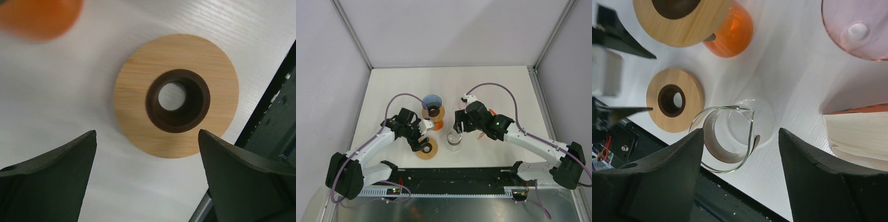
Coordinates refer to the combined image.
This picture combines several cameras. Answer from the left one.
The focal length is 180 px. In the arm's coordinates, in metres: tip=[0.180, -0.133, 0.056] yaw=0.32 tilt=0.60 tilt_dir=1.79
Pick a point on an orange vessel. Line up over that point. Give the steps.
Orange vessel: pixel (39, 16)
Spot straight below the gripper: (145, 124)
Gap right in the picture ≈ -0.090 m
Gap up in the picture ≈ 0.095 m
Picture right, in the arm's axes = (cos(yaw), sin(yaw)) = (cos(0.32), sin(0.32)) = (0.949, 0.315)
Picture up, in the arm's axes = (-sin(yaw), cos(yaw)) = (-0.315, 0.949)
Move = gap right × picture right + gap up × picture up = -0.090 × (0.949, 0.315) + 0.095 × (-0.315, 0.949) = (-0.115, 0.062) m
New position = tip + move = (0.180, -0.133) + (-0.115, 0.062) = (0.065, -0.071) m
Distance to move = √((-0.115)² + 0.062²) = 0.131 m
Already lined up (within 0.02 m)? 0.131 ≥ 0.02, so no
